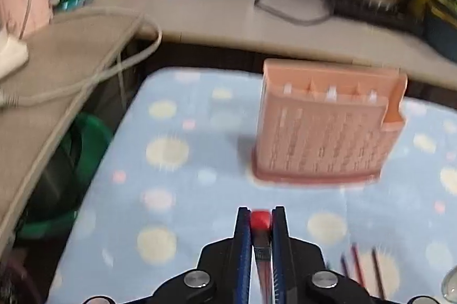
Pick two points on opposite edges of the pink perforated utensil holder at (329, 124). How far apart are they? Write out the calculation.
Physical span ≈ 15.5 cm
Edges: (325, 183), (335, 66)
Span in the image = √((335 - 325)² + (183 - 66)²) = 117 px
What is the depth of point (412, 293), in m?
0.320
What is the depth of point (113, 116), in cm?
73.3
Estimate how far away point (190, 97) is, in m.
0.538
